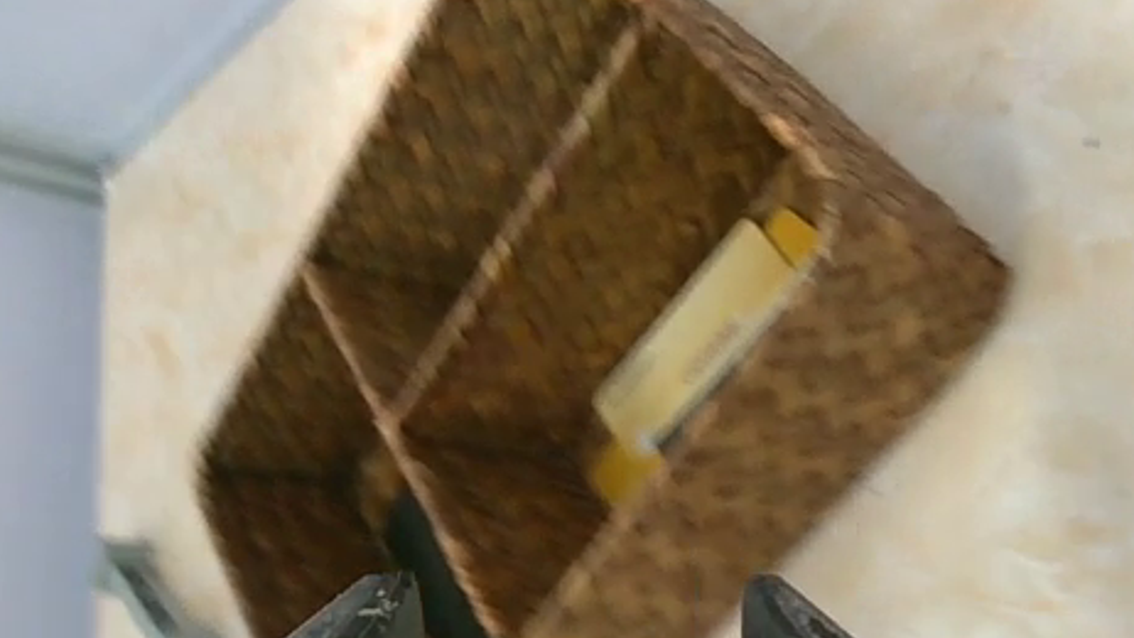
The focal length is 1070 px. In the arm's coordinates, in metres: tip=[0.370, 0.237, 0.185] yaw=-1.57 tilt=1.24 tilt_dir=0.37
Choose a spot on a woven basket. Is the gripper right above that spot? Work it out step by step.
Woven basket: at (597, 123)
Going straight down, the gripper lands at: (1067, 636)
Offset right in the picture ≈ -0.079 m
Offset up in the picture ≈ 0.137 m
Picture right, in the arm's axes = (cos(yaw), sin(yaw)) = (cos(-1.57), sin(-1.57)) = (0.001, -1.000)
Picture up, in the arm's axes = (-sin(yaw), cos(yaw)) = (1.000, 0.001)
Move = offset right × picture right + offset up × picture up = -0.079 × (0.001, -1.000) + 0.137 × (1.000, 0.001) = (0.137, 0.079) m
Goal = tip + move = (0.370, 0.237) + (0.137, 0.079) = (0.507, 0.316) m
Length of the move = √(0.137² + 0.079²) = 0.158 m
Lined up (within 0.02 m)? 0.158 ≥ 0.02, so no
